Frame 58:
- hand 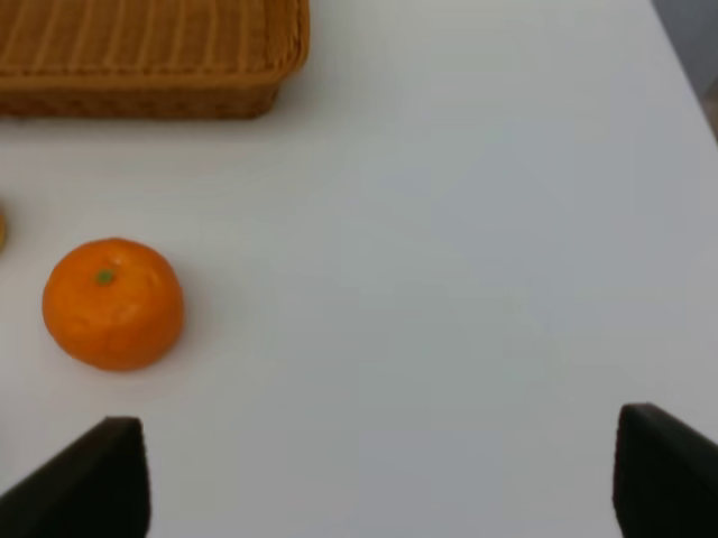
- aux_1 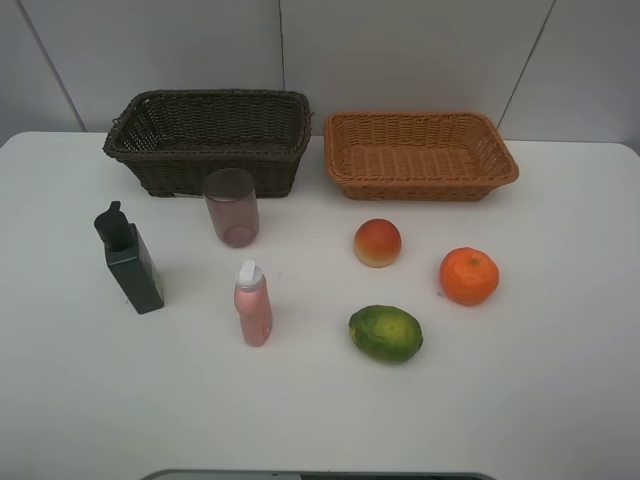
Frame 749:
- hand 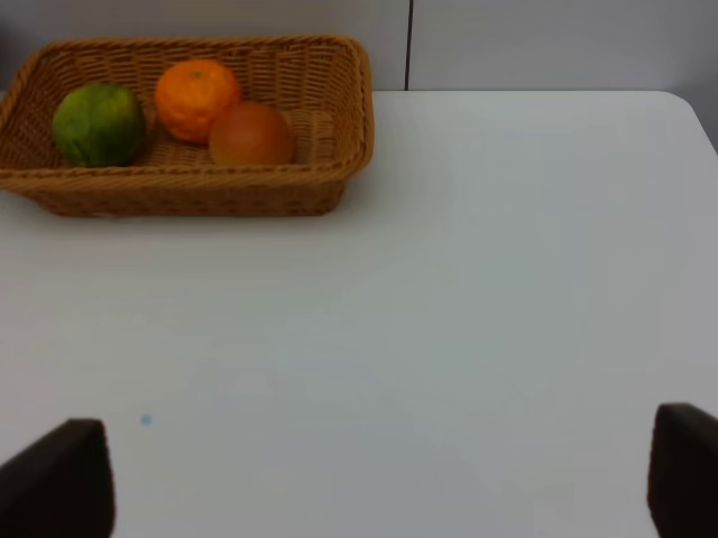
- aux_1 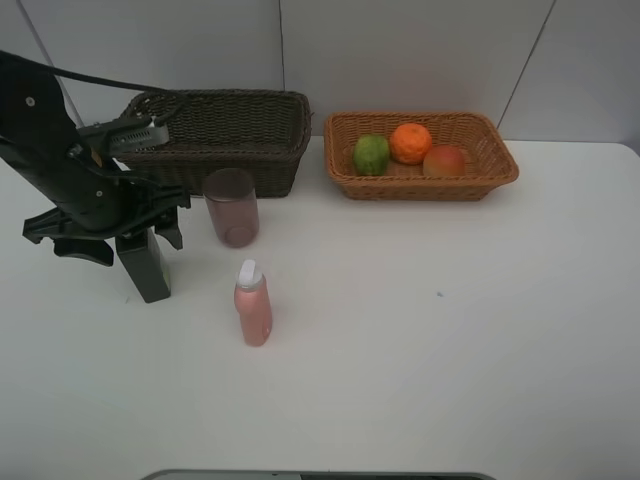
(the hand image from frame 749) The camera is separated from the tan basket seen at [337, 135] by 59cm.
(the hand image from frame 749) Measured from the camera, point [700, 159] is 59cm away.
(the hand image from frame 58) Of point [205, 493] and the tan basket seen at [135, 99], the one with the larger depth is the tan basket seen at [135, 99].
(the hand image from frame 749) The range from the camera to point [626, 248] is 51cm.
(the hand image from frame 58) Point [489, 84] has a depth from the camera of 53cm.
